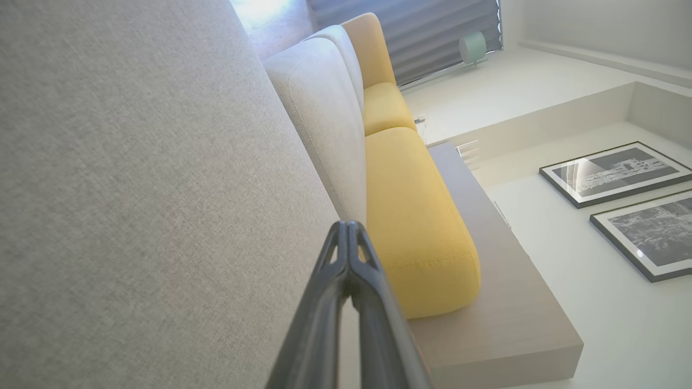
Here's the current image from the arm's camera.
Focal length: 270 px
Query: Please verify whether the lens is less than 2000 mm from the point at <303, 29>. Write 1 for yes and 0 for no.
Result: 0
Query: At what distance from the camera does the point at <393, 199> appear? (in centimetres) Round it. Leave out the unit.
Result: 106
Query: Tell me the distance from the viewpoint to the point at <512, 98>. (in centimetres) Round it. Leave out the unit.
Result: 210
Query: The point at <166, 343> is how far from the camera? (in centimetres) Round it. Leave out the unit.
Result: 15
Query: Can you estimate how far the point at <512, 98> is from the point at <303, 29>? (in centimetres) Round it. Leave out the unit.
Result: 189
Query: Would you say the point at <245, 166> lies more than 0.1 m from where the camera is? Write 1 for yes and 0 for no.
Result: 1
